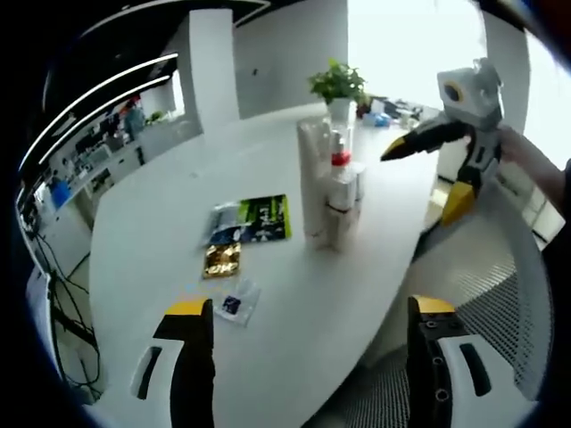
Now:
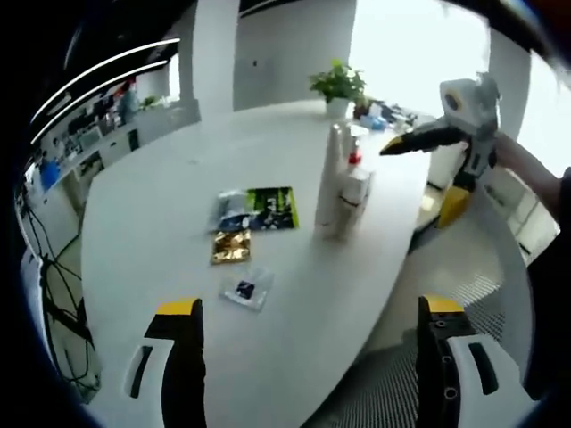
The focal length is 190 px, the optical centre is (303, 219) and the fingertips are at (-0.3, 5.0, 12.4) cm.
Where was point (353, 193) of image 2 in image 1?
[340, 198]
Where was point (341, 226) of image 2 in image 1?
[332, 234]
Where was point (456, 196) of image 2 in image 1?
[460, 192]
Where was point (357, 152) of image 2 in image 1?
[343, 152]
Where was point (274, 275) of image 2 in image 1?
[261, 289]
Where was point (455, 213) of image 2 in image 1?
[459, 211]
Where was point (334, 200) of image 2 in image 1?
[320, 207]
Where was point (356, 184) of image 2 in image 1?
[342, 188]
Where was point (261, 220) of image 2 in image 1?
[253, 232]
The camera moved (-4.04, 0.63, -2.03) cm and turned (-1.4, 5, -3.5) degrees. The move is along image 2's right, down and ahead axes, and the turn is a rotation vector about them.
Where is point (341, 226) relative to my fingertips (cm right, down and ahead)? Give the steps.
Match in image 1: (332, 234)
Lens distortion: small
With the camera's turn undone = (332, 234) rotated by (1.4, -5, 3.5) degrees = (314, 230)
Shift in x = 314 − 341 = -27 px
Pixels from centre = 314 − 303 = 11 px
Depth = (focal length × move right − pixels from centre × move ahead) / shift = (190 × (-4.04) − 11 × (-2.03)) / (-27) = (-767.6 − (-22.33)) / (-27) = -745.27 / (-27) = 27.6 cm
Right of the camera = (x − centre x) × depth / focal length = (341 − 303) × 27.6 / 190 = 5.5 cm
Down from the camera = (y − centre y) × depth / focal length = (226 − 219) × 27.6 / 190 = 1.0 cm
Offset = (right, down, depth) − fingertips = (5.5, 1.0, 27.6) − (-0.3, 5.0, 12.4) = (5.8, -4.0, 15.2) cm
Between the fingers? no
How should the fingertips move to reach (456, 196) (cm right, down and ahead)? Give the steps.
Match in image 1: (460, 192)
Lens distortion: too large to triangulate
Depth by eye ≈ 14.2 cm
Right of the camera ≈ 15.3 cm
Down from the camera ≈ -2.3 cm
Offset = (right, down, depth) − fingertips = (15.3, -2.3, 14.2) − (-0.3, 5.0, 12.4) = (15.6, -7.3, 1.8) cm
Between the fingers? no
